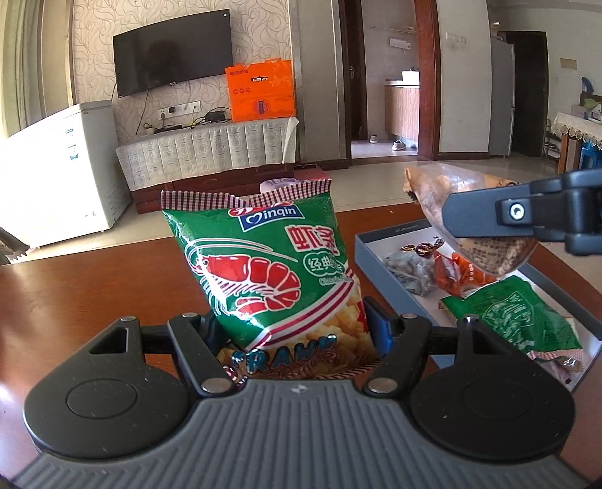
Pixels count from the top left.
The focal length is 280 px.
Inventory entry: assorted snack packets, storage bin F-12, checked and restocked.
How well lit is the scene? The room is lit well enough to see both the foreground and the background clearly.
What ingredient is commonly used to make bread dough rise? Yeast
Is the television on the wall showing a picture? No, its screen is dark.
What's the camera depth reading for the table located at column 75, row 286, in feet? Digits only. 1.1
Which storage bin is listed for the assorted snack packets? The snack packets are listed in storage bin F-12.
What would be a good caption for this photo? A black gripper holds a snack bag over a wooden table in a living room.
